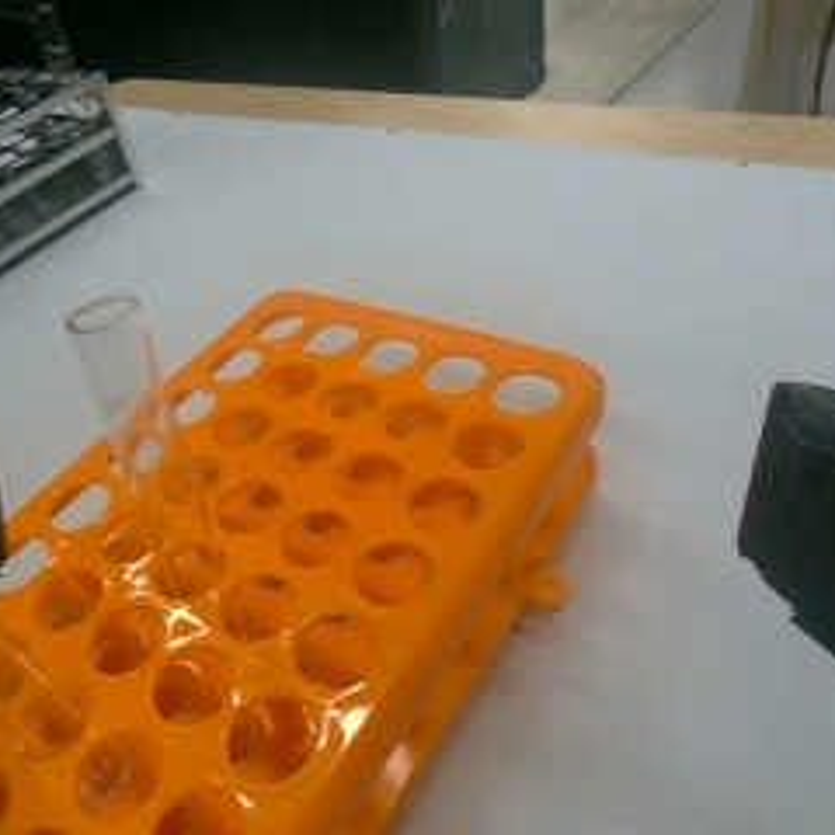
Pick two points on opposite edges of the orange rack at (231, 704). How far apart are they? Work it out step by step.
Real size: about 12.7 cm
Opposite edges: (35, 498), (452, 722)
Size in pixels = sqrt((452 - 35)^2 + (722 - 498)^2) = 473 px
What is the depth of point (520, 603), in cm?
19.5
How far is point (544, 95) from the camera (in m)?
2.18
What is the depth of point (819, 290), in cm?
28.5
